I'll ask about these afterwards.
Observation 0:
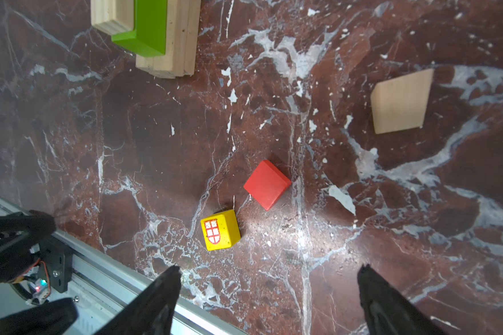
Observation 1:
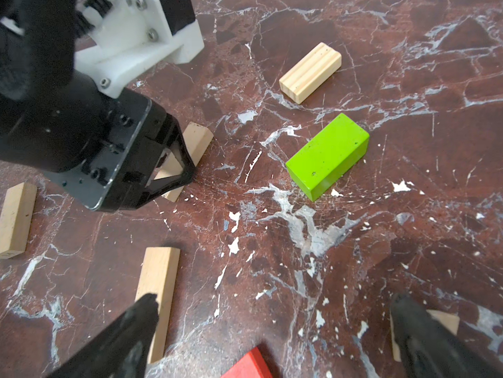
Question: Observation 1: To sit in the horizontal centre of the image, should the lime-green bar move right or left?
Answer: left

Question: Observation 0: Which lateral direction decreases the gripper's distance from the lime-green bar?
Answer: left

